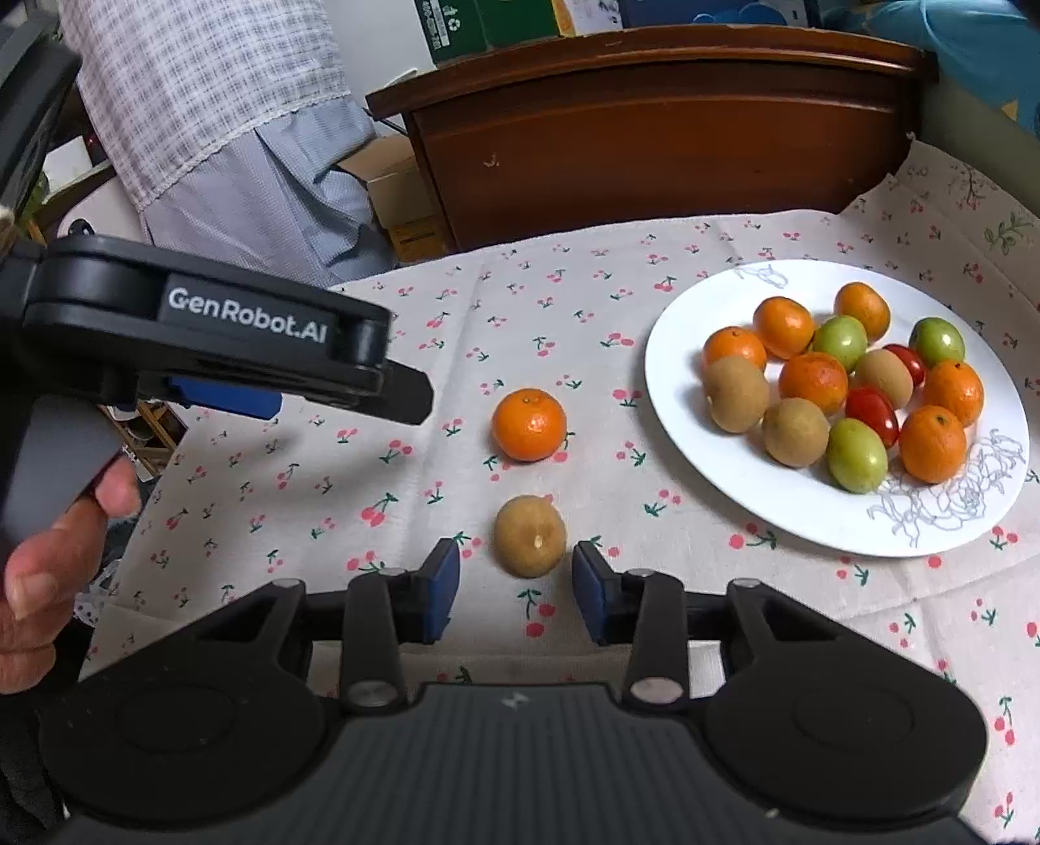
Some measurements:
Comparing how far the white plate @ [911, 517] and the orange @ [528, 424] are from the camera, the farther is the orange.
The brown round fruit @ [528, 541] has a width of 0.025 metres.
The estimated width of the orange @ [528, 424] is 0.031 metres.
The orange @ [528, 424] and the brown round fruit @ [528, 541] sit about 0.056 metres from each other.
